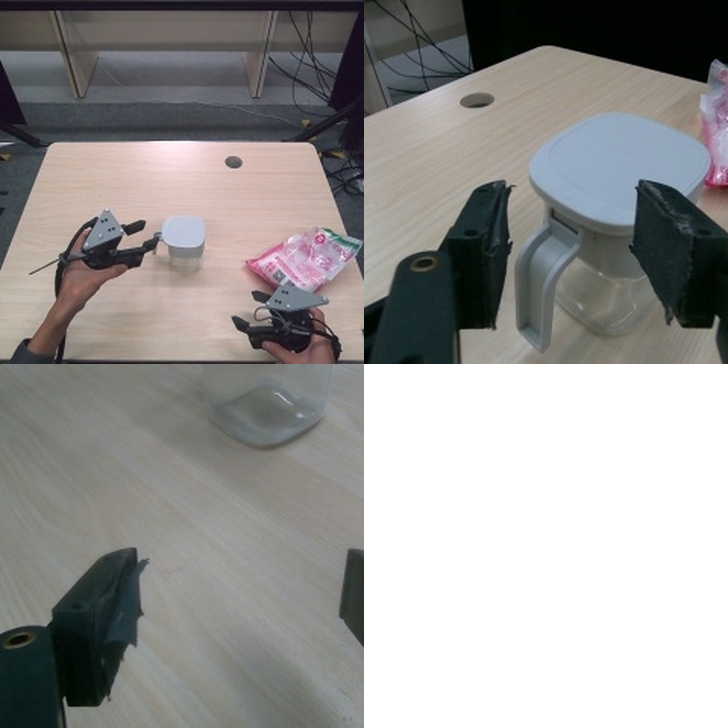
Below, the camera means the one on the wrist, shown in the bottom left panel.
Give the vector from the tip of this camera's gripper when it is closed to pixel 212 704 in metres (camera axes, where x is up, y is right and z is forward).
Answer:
(-0.056, -0.006, 0.021)

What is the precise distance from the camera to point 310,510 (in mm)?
180

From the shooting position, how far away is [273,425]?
8.97 inches

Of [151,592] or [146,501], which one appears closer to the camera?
[151,592]

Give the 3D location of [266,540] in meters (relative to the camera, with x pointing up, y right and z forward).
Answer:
(0.003, 0.045, 0.173)

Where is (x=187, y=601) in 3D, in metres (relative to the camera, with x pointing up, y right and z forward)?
(-0.027, 0.003, 0.160)

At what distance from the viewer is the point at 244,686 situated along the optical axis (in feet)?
0.439

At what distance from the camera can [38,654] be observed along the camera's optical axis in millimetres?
64

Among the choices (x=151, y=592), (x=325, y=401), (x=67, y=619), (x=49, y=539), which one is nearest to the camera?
(x=67, y=619)

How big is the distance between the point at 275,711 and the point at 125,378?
0.933 ft

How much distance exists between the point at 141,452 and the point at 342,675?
179mm

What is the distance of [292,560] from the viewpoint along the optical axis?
16.4cm

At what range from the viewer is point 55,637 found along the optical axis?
70mm

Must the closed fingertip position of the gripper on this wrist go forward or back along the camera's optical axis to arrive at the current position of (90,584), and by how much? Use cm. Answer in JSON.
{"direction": "back", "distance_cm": 3.2}

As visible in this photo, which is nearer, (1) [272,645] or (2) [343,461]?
(1) [272,645]

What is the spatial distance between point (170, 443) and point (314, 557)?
0.418ft

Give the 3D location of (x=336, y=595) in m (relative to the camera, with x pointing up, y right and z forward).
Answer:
(-0.023, 0.073, 0.149)

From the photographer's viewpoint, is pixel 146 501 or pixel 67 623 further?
pixel 146 501

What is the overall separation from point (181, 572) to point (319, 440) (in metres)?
0.131

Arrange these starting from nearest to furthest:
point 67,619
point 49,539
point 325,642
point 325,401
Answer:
point 67,619 < point 325,642 < point 49,539 < point 325,401

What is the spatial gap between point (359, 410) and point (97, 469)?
0.621ft

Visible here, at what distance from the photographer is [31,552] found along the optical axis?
190 millimetres

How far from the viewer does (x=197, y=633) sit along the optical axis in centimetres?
15.0

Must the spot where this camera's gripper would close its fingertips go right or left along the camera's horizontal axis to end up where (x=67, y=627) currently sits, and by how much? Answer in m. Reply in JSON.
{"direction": "left", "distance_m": 0.042}

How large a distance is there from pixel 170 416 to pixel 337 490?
136mm

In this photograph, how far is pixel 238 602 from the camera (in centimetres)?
15.5

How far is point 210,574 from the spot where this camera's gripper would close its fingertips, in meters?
0.056
